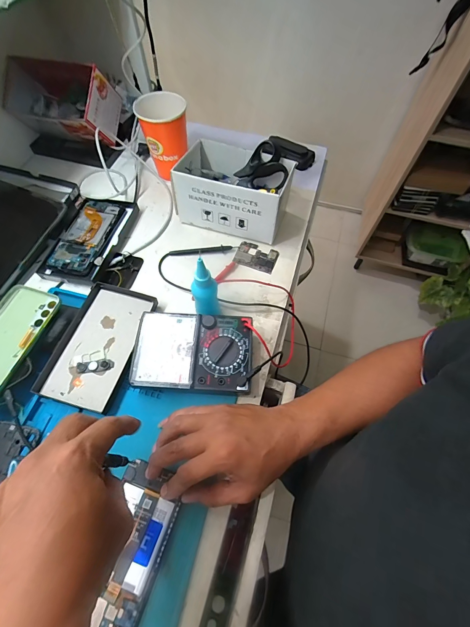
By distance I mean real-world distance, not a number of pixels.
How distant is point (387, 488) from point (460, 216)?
1106 mm

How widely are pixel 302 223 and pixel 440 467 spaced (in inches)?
16.69

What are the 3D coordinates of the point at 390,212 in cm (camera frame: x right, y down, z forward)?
(55.8, -36.3, 105.3)

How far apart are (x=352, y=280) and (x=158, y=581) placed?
1.333m

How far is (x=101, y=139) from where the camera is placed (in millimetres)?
592

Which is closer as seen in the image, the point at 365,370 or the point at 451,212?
the point at 365,370

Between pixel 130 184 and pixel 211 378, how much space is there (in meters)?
0.445

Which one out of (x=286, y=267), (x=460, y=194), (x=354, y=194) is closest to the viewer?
(x=286, y=267)

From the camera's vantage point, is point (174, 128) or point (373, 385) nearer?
point (373, 385)

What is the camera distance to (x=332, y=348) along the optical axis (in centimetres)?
120.7

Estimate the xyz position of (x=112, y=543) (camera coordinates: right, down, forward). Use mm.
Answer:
(-80, 149, 190)

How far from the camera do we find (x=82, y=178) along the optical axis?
0.602m

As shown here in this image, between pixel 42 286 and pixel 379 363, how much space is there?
0.518 m

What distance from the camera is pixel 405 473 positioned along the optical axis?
23.7cm

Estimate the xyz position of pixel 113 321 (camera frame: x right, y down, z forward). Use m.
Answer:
(-0.176, 0.012, 0.425)

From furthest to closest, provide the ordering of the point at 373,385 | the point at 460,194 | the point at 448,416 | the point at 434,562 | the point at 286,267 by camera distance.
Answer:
the point at 460,194
the point at 286,267
the point at 373,385
the point at 448,416
the point at 434,562

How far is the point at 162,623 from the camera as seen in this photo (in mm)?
281

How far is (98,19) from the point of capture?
1.793 ft

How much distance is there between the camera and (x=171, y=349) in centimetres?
37.7

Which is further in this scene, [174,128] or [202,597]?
[174,128]

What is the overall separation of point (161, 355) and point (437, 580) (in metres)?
0.312

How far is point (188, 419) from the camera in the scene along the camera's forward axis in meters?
0.325

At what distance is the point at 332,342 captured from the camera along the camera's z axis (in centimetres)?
122.7
